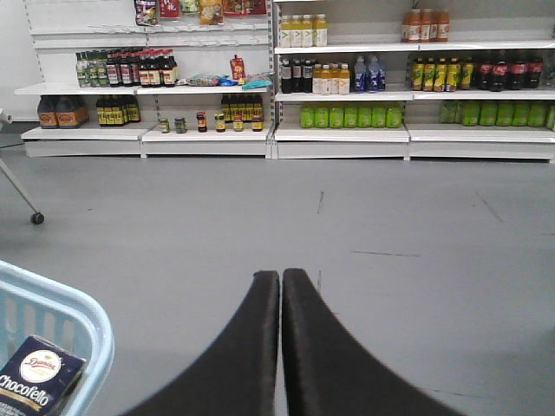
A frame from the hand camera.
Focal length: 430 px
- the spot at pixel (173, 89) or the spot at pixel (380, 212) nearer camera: The spot at pixel (380, 212).
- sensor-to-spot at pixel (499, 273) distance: 1.68 m.
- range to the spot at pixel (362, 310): 1.51 m.
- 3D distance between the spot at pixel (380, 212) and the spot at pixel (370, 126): 0.98 m.
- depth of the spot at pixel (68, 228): 2.14 m.
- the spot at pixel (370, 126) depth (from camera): 2.97 m.
